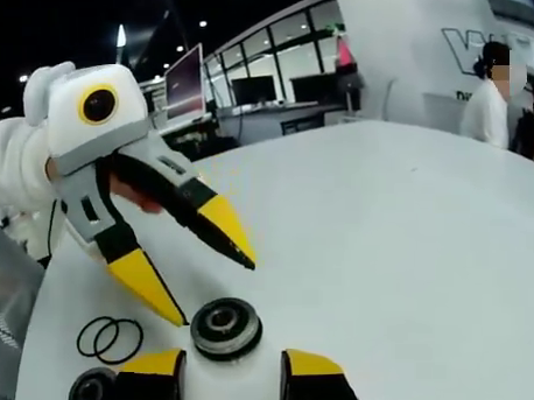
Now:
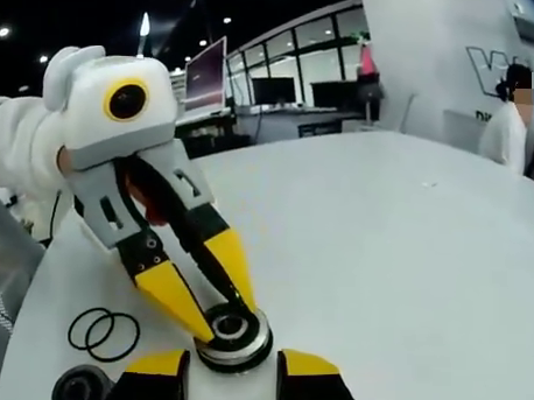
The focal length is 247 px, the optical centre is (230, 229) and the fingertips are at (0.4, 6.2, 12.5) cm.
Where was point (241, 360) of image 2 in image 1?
[234, 349]
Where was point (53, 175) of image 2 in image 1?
[43, 185]
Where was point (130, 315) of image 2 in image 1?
[132, 320]
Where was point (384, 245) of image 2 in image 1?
[368, 233]
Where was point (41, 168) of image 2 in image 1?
[32, 181]
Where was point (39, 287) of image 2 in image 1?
[44, 302]
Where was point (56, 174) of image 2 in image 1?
[46, 184]
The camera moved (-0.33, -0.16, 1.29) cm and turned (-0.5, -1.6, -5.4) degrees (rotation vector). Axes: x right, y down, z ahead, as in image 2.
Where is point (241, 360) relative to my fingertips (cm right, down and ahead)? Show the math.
Match in image 1: (234, 349)
Lens distortion: too large to triangulate
Estimated depth ≈ 11.2 cm
Right of the camera ≈ 0.6 cm
Down from the camera ≈ 6.7 cm
From the fingertips = (right, down, depth) − fingertips = (0.6, 6.7, 11.2) − (0.4, 6.2, 12.5) = (0.2, 0.5, -1.3) cm
Between the fingers? yes
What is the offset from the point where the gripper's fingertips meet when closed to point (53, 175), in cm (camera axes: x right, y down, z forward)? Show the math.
Match in image 1: (43, 185)
Lens distortion: too large to triangulate
Estimated depth ≈ 16.1 cm
Right of the camera ≈ -14.6 cm
Down from the camera ≈ -4.4 cm
From the fingertips = (right, down, depth) − fingertips = (-14.6, -4.4, 16.1) − (0.4, 6.2, 12.5) = (-15.0, -10.6, 3.6) cm
Between the fingers? no
